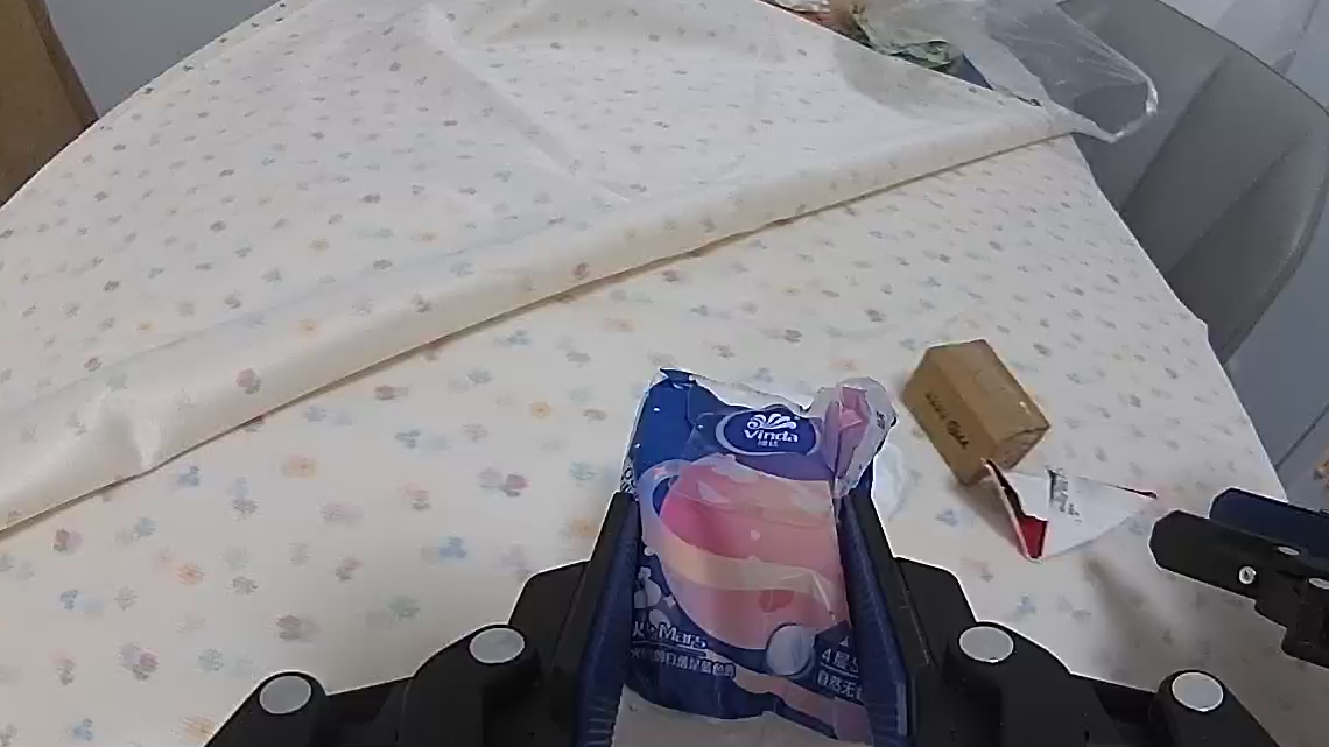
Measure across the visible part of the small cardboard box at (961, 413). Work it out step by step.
Physical span ≈ 3.8 cm
Edges: (929, 436), (1013, 377)
Span in pixels = sqrt((1013 - 929)^2 + (436 - 377)^2) = 103 px
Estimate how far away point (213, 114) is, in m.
0.311
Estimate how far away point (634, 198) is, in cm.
32.2
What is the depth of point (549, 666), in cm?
7.4
